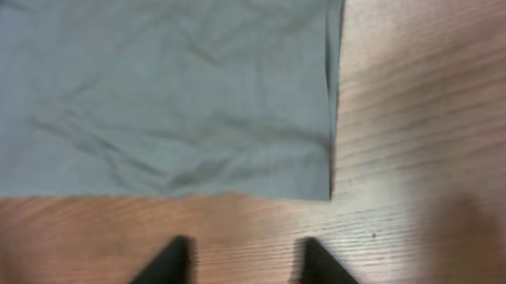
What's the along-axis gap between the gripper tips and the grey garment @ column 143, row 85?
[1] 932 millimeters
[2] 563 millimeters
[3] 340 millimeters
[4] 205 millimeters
4
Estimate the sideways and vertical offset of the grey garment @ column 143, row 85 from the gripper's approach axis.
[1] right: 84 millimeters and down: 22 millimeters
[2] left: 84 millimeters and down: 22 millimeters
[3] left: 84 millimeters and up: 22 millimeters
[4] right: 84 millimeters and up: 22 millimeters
2
